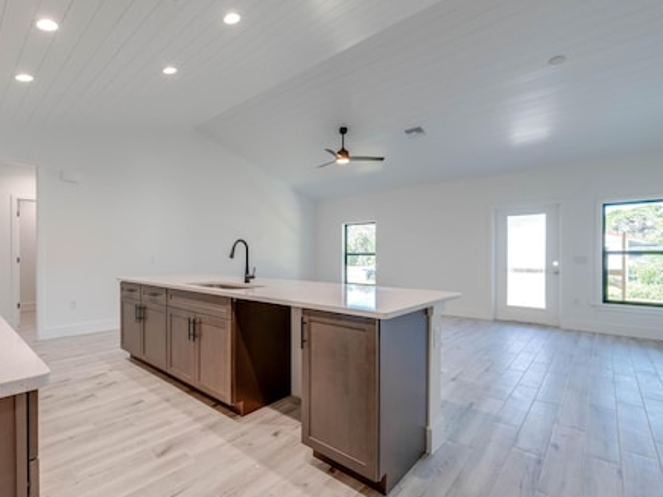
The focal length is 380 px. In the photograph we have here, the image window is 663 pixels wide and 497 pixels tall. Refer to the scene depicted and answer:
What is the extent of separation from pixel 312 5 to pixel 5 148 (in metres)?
3.97

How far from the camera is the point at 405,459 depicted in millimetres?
1989

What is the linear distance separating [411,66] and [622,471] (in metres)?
3.61

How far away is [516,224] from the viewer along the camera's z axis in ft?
21.8

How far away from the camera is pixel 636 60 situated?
383cm

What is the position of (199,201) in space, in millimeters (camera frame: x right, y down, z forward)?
(-2243, -786, 6082)

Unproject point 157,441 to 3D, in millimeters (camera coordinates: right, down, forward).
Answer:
(-1037, 1144, 2060)

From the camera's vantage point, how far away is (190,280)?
10.6 feet

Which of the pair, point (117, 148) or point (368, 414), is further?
point (117, 148)

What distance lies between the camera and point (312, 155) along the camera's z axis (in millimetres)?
6529

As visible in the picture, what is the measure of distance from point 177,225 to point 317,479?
4785 millimetres

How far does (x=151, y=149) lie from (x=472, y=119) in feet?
14.4

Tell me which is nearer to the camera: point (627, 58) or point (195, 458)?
point (195, 458)

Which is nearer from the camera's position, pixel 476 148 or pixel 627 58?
pixel 627 58

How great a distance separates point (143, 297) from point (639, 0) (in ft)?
14.5

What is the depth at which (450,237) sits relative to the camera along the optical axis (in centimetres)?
709

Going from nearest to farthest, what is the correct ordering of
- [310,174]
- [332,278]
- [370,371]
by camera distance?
[370,371] → [310,174] → [332,278]

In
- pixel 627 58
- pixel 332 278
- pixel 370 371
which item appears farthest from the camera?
pixel 332 278

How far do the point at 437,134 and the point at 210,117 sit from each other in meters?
3.11

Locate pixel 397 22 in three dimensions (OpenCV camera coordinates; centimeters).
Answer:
(48, -178, 317)

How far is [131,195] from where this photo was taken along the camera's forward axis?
202 inches

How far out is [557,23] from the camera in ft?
11.1

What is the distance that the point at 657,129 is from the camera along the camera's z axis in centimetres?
511
